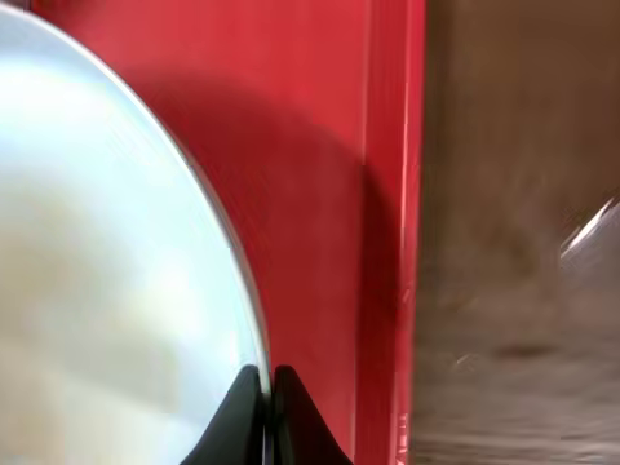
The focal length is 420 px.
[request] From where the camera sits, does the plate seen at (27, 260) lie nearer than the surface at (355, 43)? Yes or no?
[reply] Yes
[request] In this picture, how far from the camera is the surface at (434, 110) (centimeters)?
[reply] 14.2 cm
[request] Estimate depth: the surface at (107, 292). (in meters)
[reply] 0.096 m
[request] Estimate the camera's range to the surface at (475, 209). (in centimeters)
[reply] 14.3 cm
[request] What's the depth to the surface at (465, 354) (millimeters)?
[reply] 145 mm
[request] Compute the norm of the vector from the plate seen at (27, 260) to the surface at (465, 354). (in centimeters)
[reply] 13.6 cm
